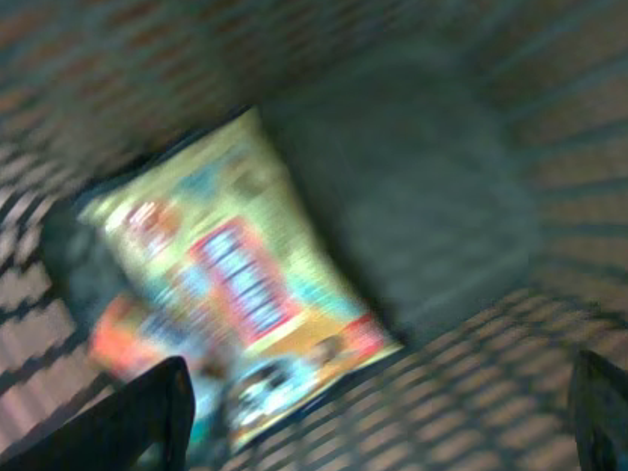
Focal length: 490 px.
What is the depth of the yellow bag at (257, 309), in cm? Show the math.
Actual size ≈ 20.3 cm
Endpoints: (166, 161), (312, 399)
Apparent size = sqrt((312 - 166)^2 + (399 - 161)^2) = 279 px
Distance = focal length * actual size / apparent size = 490 * 20.3 / 279 = 35.7 cm
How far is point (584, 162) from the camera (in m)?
0.327
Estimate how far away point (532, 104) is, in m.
0.348
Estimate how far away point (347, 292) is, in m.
0.393
